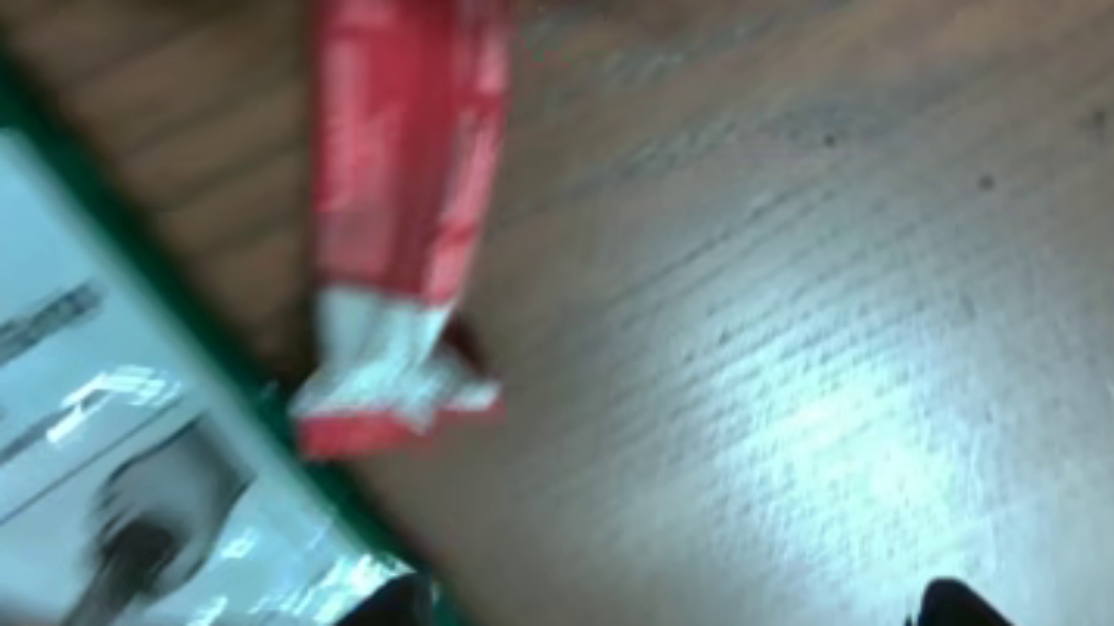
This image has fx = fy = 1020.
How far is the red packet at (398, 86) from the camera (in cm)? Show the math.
Physical span: about 2.8 cm
Edge pixels: (318, 85), (505, 88)
Span in pixels = sqrt((505 - 318)^2 + (88 - 85)^2) = 187 px
Distance from the camera = focal length * physical span / span in pixels = 1020 * 2.8 / 187 = 15.3 cm
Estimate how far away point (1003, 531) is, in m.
0.197
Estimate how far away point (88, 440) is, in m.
0.160
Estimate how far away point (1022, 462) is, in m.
0.192
